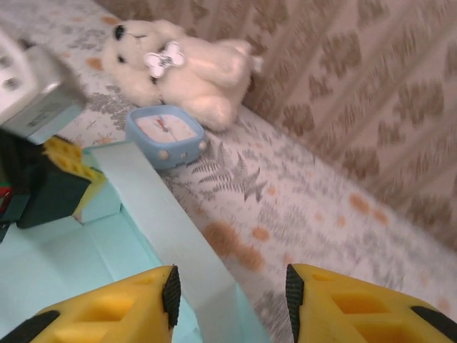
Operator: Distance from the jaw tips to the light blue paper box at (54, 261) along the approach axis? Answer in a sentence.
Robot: The approach depth from the fingertips to the light blue paper box at (54, 261) is about 12.1 cm.
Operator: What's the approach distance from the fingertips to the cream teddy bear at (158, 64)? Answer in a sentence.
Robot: Looking down the gripper's axis, the fingertips are behind the cream teddy bear at (158, 64) by 34.2 cm.
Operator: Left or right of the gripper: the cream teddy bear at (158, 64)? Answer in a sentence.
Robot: To reach the cream teddy bear at (158, 64), the hand has to go left.
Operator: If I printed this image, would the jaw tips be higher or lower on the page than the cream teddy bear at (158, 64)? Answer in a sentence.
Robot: The jaw tips are lower in the image.
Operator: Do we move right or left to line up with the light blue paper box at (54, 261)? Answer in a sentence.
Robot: Measured against the claw, the light blue paper box at (54, 261) lies left.
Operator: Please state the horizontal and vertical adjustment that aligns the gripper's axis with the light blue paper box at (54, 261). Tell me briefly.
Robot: You'd move 15.8 cm left and 10.5 cm down.
